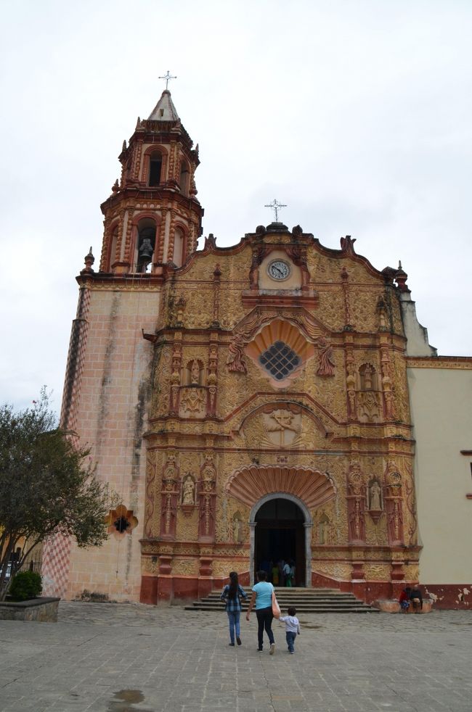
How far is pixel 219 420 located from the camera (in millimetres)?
20781

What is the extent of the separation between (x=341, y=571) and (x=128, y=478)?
800 centimetres

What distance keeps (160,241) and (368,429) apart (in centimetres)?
1181

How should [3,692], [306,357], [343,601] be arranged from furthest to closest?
[306,357]
[343,601]
[3,692]

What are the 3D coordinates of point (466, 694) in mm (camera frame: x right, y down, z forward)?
(2930, 4305, 7340)

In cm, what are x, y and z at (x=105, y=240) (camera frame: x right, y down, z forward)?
(-596, -530, 2641)

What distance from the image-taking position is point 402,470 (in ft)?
67.5

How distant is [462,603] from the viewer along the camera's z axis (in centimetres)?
1967

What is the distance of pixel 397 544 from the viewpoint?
63.9 ft

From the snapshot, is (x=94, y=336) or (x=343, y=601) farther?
(x=94, y=336)

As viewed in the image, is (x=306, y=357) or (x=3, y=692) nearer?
(x=3, y=692)

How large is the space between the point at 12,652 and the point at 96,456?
1155cm

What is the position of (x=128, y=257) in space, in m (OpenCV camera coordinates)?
(-4.58, -4.21, 24.72)

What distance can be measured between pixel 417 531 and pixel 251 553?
5.87 m

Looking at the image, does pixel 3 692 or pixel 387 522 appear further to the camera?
pixel 387 522

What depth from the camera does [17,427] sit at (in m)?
15.0

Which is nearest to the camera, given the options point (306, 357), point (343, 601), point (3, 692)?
point (3, 692)

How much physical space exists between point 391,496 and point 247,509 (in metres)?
5.00

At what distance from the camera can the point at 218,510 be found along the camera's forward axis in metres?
20.0

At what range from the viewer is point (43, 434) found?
49.7ft

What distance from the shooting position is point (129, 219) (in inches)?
1003

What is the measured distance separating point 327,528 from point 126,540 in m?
6.95

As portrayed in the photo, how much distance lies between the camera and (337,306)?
22828 mm
